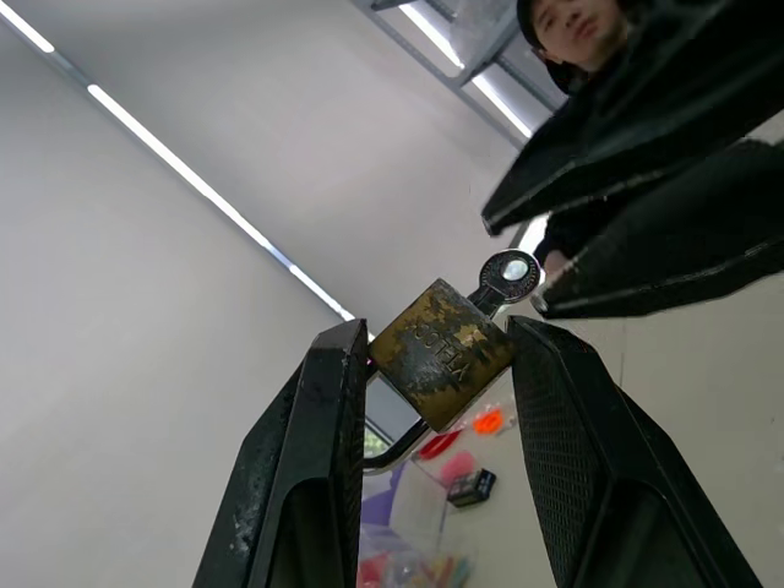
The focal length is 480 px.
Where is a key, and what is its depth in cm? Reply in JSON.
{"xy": [506, 275], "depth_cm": 11.1}
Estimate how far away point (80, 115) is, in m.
0.915
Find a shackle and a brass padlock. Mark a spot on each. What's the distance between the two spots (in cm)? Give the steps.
Shackle: at (395, 447), depth ≈ 11.1 cm
Brass padlock: at (442, 348), depth ≈ 10.0 cm
Gap across the image ≈ 2.6 cm
Depth gap = 11.1 - 10.0 = 1.1 cm
Distance = √(gap across the image² + depth gap²) = √(2.6² + 1.1²) = 2.8 cm
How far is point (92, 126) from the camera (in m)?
0.917
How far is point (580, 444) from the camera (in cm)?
6.6
